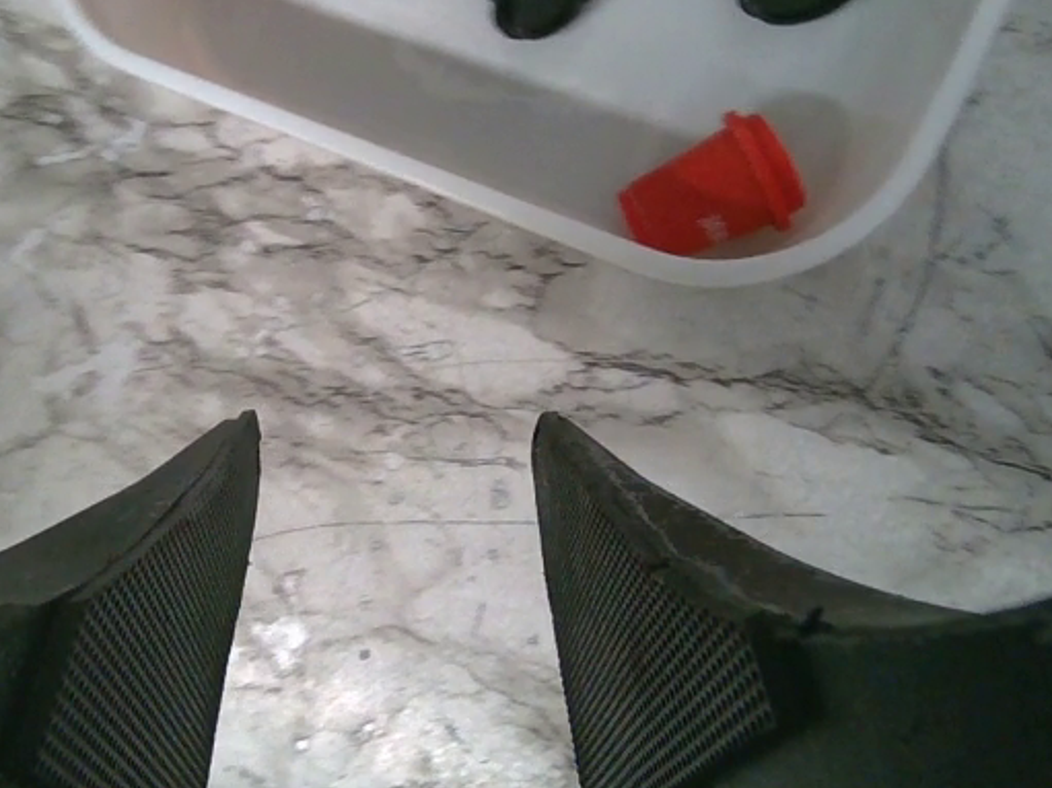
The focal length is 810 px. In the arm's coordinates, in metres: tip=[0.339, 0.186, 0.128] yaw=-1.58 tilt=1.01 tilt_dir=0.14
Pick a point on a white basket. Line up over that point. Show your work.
White basket: pixel (342, 29)
Spot straight below the gripper: (473, 439)
Offset right in the picture ≈ -0.041 m
Offset up in the picture ≈ 0.138 m
Picture right, in the arm's axes = (cos(yaw), sin(yaw)) = (cos(-1.58), sin(-1.58)) = (-0.009, -1.000)
Picture up, in the arm's axes = (-sin(yaw), cos(yaw)) = (1.000, -0.009)
Move = offset right · picture right + offset up · picture up = -0.041 · (-0.009, -1.000) + 0.138 · (1.000, -0.009) = (0.138, 0.040) m
New position = tip + move = (0.339, 0.186) + (0.138, 0.040) = (0.477, 0.226) m
Length of the move = √(0.138² + 0.040²) = 0.144 m
Lined up to begin with (within 0.02 m)? 0.144 ≥ 0.02, so no
